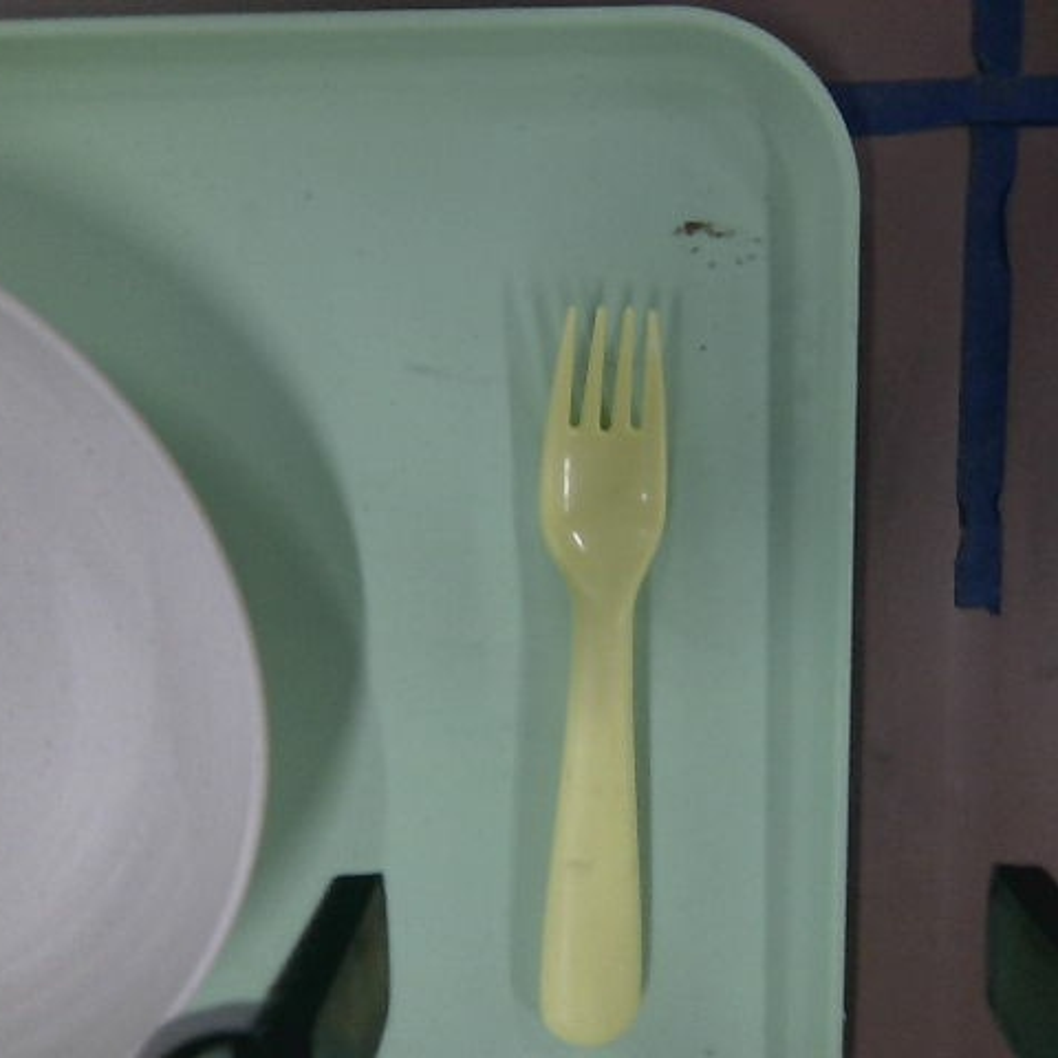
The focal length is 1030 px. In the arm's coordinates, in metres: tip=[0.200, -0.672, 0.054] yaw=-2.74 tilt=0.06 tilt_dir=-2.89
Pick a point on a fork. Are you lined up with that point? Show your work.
Fork: pixel (605, 452)
Spot straight below the gripper: (648, 770)
Error right in the picture ≈ -0.007 m
Error up in the picture ≈ 0.067 m
Picture right, in the arm's axes = (cos(yaw), sin(yaw)) = (cos(-2.74), sin(-2.74)) = (-0.920, -0.391)
Picture up, in the arm's axes = (-sin(yaw), cos(yaw)) = (0.391, -0.920)
Move = error right · picture right + error up · picture up = -0.007 · (-0.920, -0.391) + 0.067 · (0.391, -0.920) = (0.033, -0.059) m
New position = tip + move = (0.200, -0.672) + (0.033, -0.059) = (0.233, -0.731) m
Distance to move = √(0.033² + (-0.059)²) = 0.068 m
Lined up (within 0.02 m)? 0.068 ≥ 0.02, so no
